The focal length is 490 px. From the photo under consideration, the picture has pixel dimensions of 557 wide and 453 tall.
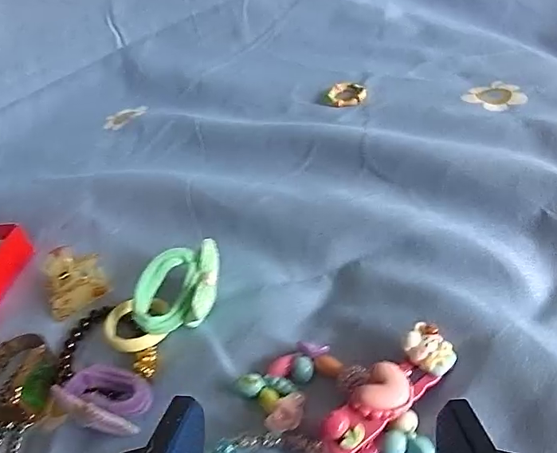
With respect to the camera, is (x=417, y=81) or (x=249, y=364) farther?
(x=417, y=81)

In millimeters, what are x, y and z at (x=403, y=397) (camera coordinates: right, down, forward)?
(41, 55, 149)

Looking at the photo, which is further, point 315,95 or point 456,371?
point 315,95

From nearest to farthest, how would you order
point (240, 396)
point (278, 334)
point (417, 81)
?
point (240, 396) → point (278, 334) → point (417, 81)

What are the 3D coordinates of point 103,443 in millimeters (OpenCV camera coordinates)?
(-78, 92, 189)

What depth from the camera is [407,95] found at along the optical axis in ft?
1.122

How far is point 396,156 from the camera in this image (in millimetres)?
264

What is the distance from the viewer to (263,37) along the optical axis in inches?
18.30

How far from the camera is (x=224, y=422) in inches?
7.10

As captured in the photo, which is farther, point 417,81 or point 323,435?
point 417,81

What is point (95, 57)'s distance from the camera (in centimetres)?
51.8

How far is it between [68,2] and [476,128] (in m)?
0.495

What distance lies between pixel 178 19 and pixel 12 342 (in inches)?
14.96

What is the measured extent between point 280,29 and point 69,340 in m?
0.351

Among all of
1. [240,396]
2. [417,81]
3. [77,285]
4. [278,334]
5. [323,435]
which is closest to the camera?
[323,435]

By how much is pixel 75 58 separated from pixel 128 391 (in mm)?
453

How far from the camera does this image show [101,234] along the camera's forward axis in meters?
0.319

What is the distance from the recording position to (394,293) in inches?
7.97

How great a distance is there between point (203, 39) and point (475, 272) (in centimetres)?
39.4

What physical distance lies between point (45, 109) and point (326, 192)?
0.411 meters

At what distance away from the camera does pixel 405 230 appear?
22.7cm

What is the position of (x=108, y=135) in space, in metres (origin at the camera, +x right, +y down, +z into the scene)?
(-0.159, -0.087, 0.435)

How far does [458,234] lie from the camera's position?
215 mm
